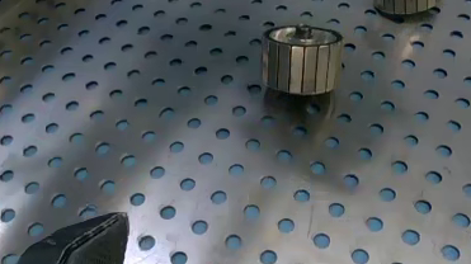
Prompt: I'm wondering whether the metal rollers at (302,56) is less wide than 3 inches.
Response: yep

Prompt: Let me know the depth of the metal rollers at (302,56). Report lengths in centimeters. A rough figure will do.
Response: Estimated at 21 centimeters.

